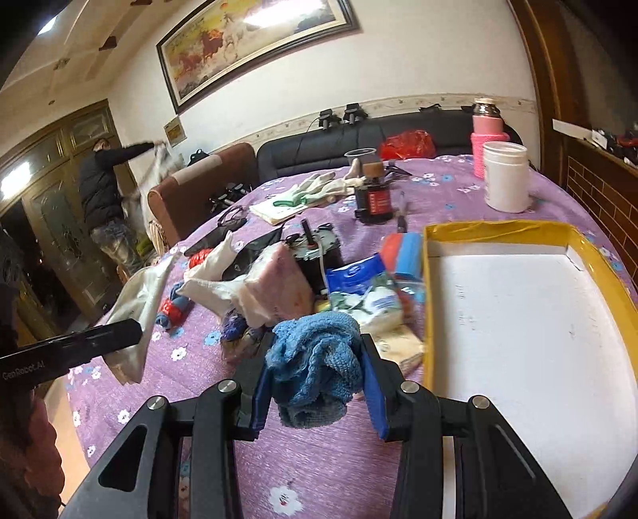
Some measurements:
The camera sees the point at column 311, row 224 at a depth of 0.427 metres.
In the real scene, the point at column 333, row 300 and the point at column 438, row 220 are separated by 0.233 metres, point to point.
The point at column 438, row 220 sits 0.329 metres from the camera.
Of the point at column 414, row 90 and the point at column 390, row 293, the more distant from the viewpoint is the point at column 414, row 90.
In this photo, of the point at column 390, row 419 and the point at column 333, row 300, the more distant one is the point at column 333, row 300.
The z-distance from the camera to the point at column 308, row 355 is 0.097 metres.
Taking depth into account, the point at column 311, row 224 and the point at column 390, row 293 are 0.271 metres apart.
